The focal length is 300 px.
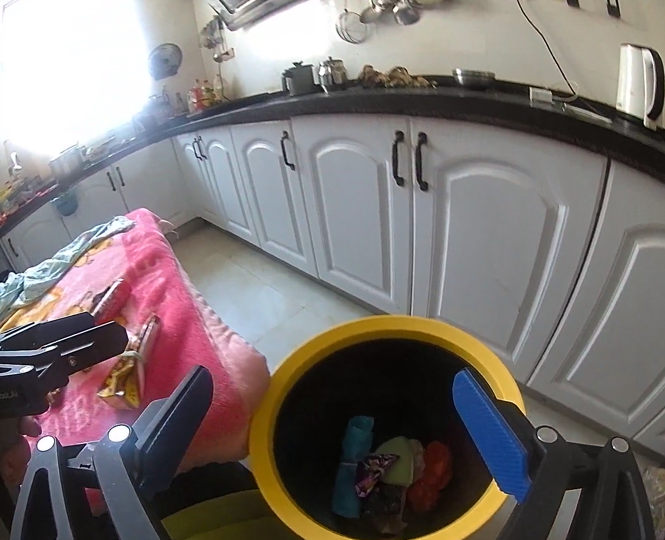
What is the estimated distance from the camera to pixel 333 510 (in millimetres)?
329

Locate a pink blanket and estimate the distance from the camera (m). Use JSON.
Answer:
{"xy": [178, 303], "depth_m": 0.345}

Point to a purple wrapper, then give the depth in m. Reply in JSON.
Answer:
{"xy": [373, 471], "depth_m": 0.353}

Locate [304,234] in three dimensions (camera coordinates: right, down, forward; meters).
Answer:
(-0.097, -0.125, 1.055)

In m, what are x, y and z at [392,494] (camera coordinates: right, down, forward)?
(0.084, 0.313, 0.331)

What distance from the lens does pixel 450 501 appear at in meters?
0.284

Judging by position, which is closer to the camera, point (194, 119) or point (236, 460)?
point (236, 460)

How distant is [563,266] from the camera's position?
17.55 inches

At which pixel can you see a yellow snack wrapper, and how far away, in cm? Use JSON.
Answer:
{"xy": [127, 382], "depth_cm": 21.9}

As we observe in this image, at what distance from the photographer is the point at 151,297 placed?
369 mm

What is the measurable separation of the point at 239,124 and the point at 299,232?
1.543 feet

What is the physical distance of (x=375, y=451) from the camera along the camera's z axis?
40.5 centimetres

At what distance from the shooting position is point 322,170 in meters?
0.817

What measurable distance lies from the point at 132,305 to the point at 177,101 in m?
2.197

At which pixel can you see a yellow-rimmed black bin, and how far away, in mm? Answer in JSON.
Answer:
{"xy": [385, 326], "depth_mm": 353}

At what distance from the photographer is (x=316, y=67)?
1.263 meters

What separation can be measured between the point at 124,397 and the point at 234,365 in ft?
0.376

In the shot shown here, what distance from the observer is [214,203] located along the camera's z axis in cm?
154.5

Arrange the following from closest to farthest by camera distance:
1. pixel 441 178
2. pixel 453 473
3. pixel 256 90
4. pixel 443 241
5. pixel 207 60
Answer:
1. pixel 453 473
2. pixel 441 178
3. pixel 443 241
4. pixel 256 90
5. pixel 207 60

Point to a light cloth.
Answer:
(55,264)

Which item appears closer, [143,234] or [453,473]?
[453,473]

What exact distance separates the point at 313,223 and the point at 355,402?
0.671 meters
